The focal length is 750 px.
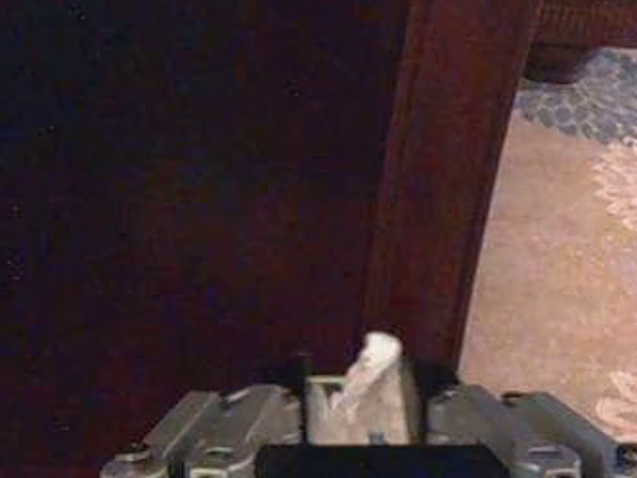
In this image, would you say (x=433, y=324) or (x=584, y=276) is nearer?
(x=433, y=324)

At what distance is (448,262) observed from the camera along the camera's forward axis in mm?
456

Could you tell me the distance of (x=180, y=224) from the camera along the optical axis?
43.6 cm

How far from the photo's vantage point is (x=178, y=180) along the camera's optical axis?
421 mm

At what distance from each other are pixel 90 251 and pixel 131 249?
0.078ft

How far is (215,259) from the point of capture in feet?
1.48

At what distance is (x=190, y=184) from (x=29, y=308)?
13.7 centimetres

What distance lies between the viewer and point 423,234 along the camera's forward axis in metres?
0.45

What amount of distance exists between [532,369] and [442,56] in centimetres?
46.2

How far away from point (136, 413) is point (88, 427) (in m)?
0.04

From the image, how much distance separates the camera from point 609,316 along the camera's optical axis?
82.8 centimetres

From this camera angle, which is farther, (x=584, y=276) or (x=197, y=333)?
(x=584, y=276)

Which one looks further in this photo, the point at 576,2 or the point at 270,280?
the point at 576,2

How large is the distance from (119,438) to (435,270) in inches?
9.96

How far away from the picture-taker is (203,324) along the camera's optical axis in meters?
0.48

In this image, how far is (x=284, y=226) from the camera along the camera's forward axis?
0.44 meters

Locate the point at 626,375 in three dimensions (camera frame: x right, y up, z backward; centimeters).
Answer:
(31.5, -13.9, -76.6)

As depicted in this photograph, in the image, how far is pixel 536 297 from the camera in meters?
0.84

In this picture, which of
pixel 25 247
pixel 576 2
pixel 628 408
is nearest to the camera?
pixel 25 247

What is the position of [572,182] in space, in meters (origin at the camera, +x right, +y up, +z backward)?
(0.348, 0.078, -1.019)

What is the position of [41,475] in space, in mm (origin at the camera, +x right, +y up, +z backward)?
(-200, -170, -546)

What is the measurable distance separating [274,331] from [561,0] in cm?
83.5

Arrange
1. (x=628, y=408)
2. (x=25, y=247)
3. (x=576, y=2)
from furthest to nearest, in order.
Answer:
(x=576, y=2)
(x=628, y=408)
(x=25, y=247)
